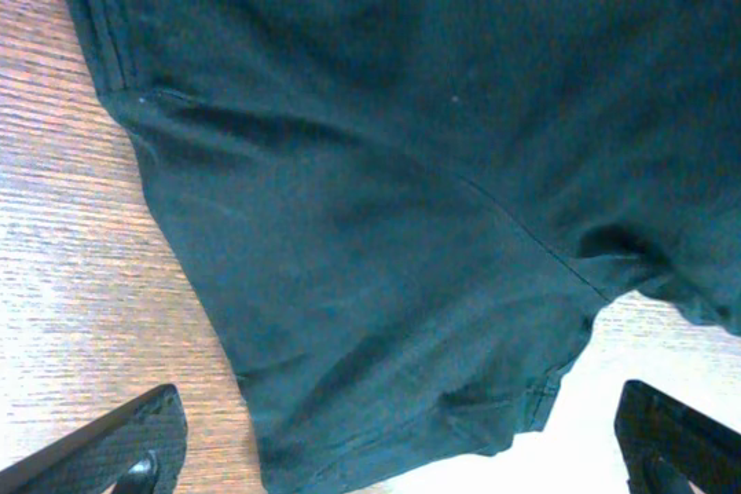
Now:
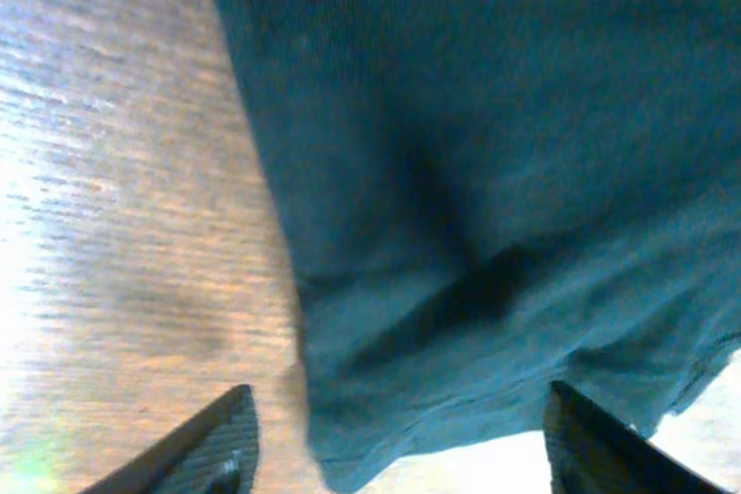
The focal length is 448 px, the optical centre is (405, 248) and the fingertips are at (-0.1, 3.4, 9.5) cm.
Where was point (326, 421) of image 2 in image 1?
[272, 467]
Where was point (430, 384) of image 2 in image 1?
[337, 430]
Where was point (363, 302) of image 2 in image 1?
[282, 383]
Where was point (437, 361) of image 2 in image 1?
[337, 414]
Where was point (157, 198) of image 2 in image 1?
[157, 340]
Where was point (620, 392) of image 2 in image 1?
[476, 419]
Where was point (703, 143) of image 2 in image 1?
[464, 260]
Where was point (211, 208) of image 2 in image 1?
[188, 341]
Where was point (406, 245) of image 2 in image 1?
[303, 343]
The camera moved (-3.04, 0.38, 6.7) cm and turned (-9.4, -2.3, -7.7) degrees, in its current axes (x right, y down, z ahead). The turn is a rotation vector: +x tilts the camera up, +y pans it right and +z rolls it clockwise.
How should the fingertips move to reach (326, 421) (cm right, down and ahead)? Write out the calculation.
Same point in image 1: (272, 467)
Lens distortion: small
Without the rotation = (272, 467) rotated by (9.4, 2.3, 7.7) degrees = (277, 364)
Disparity in y = 364 - 421 = -57 px
Pixels from centre = 364 - 248 = 116 px
Depth = (focal length · move down - pixels from centre · move ahead) / disparity = (448 · 0.38 - 116 · 6.7) / (-57) = (170.24 - 777.2) / (-57) = -606.96 / (-57) = 10.6 cm
Right of the camera = (x - centre x) · depth / focal length = (326 - 405) · 10.6 / 448 = -1.9 cm
Down from the camera = (y - centre y) · depth / focal length = (421 - 248) · 10.6 / 448 = 4.1 cm
Offset = (right, down, depth) - fingertips = (-1.9, 4.1, 10.6) - (-0.1, 3.4, 9.5) = (-1.8, 0.7, 1.1) cm
Would closing now pinch that exact spot? maybe
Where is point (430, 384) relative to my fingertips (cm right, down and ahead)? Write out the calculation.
Same point in image 1: (337, 430)
Lens distortion: small
Without the rotation = (337, 430) rotated by (9.4, 2.3, 7.7) degrees = (340, 340)
Disparity in x = 340 - 430 = -90 px
Pixels from centre = 340 - 405 = -65 px
Depth = (focal length · move right - pixels from centre · move ahead) / disparity = (448 · (-3.04) - (-65) · 6.7) / (-90) = (-1361.92 - (-435.5)) / (-90) = -926.42 / (-90) = 10.3 cm
Right of the camera = (x - centre x) · depth / focal length = (430 - 405) · 10.3 / 448 = 0.6 cm
Down from the camera = (y - centre y) · depth / focal length = (384 - 248) · 10.3 / 448 = 3.1 cm
Offset = (right, down, depth) - fingertips = (0.6, 3.1, 10.3) - (-0.1, 3.4, 9.5) = (0.7, -0.3, 0.8) cm
Would closing now pinch that exact spot? maybe
